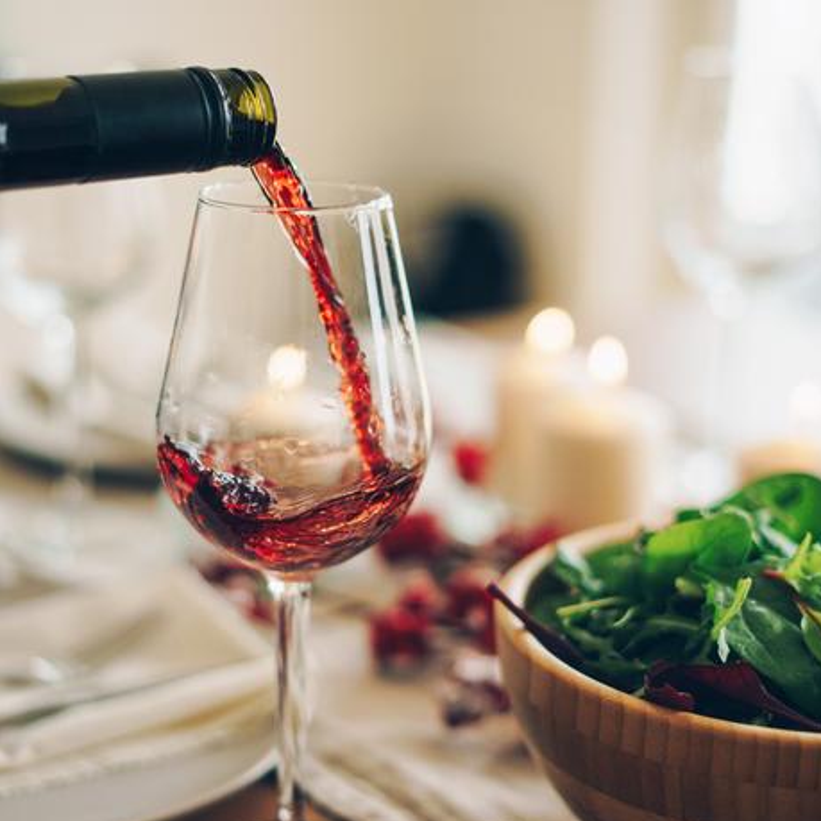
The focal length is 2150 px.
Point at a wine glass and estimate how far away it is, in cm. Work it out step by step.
Location: (739, 197)
Endpoints: (721, 476), (750, 65)
Size in pixels = sqrt((750 - 721)**2 + (476 - 65)**2) = 412 px
Actual size ~ 19.3 cm
Distance from the camera = focal length * actual size / size in pixels = 2150 * 19.3 / 412 = 100.7 cm
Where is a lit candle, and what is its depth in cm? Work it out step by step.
Location: (528, 401)
Endpoints: (505, 501), (555, 308)
Size in pixels = sqrt((555 - 505)**2 + (501 - 308)**2) = 199 px
Actual size ~ 9.3 cm
Distance from the camera = focal length * actual size / size in pixels = 2150 * 9.3 / 199 = 100.5 cm
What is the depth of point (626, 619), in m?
0.677
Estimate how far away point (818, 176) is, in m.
0.988
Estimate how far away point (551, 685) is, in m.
0.655
